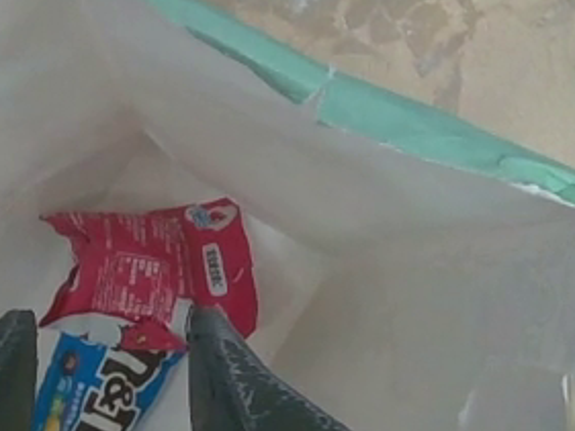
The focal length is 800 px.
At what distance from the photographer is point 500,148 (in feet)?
0.446

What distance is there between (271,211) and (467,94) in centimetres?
13.2

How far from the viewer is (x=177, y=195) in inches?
14.97

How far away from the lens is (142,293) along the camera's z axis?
34.0cm

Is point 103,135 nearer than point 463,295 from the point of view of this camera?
No

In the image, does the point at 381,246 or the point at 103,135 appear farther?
the point at 103,135

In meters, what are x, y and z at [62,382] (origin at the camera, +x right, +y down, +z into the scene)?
(-0.097, 0.073, 0.335)

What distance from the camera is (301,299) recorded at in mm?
393

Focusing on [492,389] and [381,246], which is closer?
[492,389]

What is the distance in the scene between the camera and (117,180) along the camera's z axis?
0.373m

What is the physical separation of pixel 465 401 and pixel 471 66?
0.269 metres

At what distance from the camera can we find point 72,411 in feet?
1.101

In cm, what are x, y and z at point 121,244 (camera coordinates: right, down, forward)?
(-7.3, 1.3, 34.6)

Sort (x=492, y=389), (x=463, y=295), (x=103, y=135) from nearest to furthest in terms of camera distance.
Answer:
(x=492, y=389), (x=463, y=295), (x=103, y=135)

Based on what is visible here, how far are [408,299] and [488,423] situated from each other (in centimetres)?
9.0

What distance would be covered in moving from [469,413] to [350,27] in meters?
0.267

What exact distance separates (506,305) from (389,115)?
6.5 cm

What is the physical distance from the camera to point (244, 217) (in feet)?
1.266

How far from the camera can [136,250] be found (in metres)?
0.347

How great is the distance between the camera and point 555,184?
0.447 ft

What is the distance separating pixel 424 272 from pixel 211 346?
13.6 centimetres

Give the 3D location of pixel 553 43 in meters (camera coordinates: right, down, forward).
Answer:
(0.134, -0.089, 0.432)

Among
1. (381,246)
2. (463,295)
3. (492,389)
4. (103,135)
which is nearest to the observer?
(492,389)
